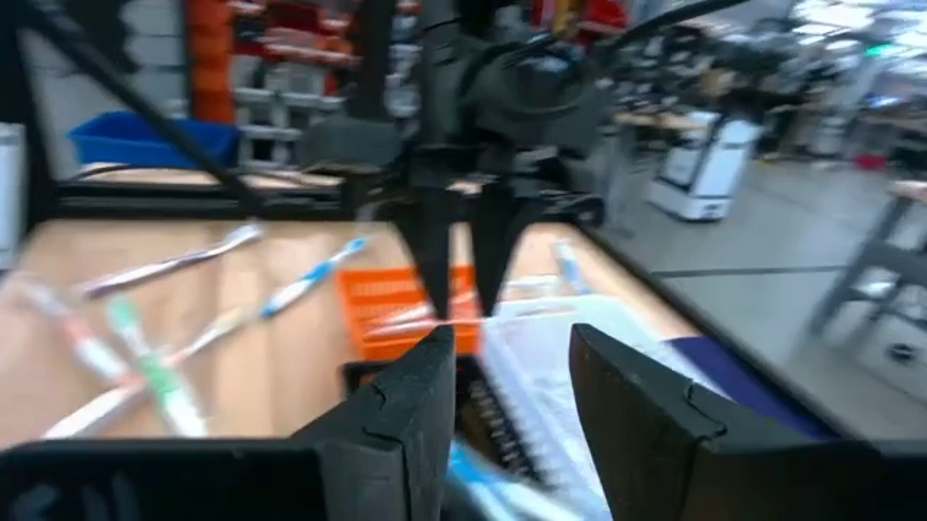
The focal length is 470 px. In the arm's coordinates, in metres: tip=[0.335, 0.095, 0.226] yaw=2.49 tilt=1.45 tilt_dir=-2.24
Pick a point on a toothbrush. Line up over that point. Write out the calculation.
Toothbrush: at (297, 288)
Where the gripper would land: below the image
Offset right in the image ≈ -0.162 m
Offset up in the image ≈ 0.334 m
Image right, in the arm's axes = (cos(yaw), sin(yaw)) = (cos(2.49), sin(2.49)) = (-0.795, 0.606)
Image up, in the arm's axes = (-sin(yaw), cos(yaw)) = (-0.606, -0.795)
Move = offset right × image right + offset up × image up = -0.162 × (-0.795, 0.606) + 0.334 × (-0.606, -0.795) = (-0.074, -0.364) m
Target = tip + move = (0.335, 0.095) + (-0.074, -0.364) = (0.261, -0.269) m
Distance to move = √((-0.074)² + (-0.364)²) = 0.371 m
Lined up to begin with (within 0.02 m)? 0.371 ≥ 0.02, so no
